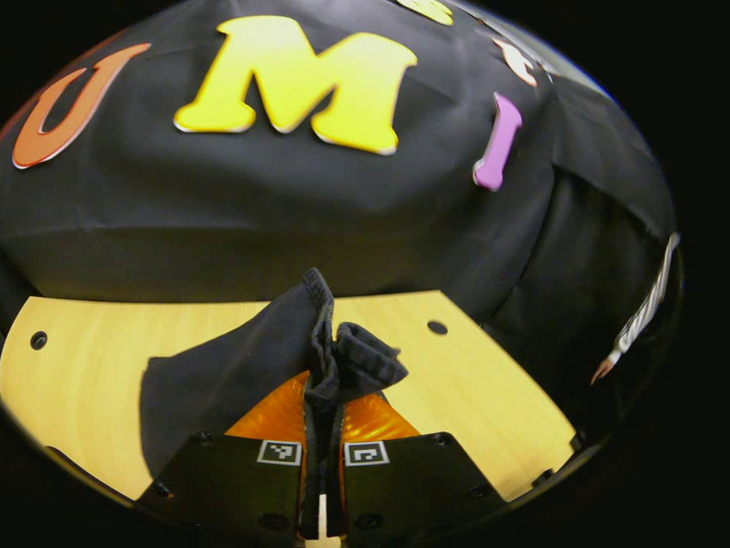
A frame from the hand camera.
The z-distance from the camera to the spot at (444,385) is 393 millimetres.
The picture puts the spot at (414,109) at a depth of 314 millimetres.
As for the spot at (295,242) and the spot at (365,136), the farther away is the spot at (295,242).
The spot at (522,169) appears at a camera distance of 450 millimetres.
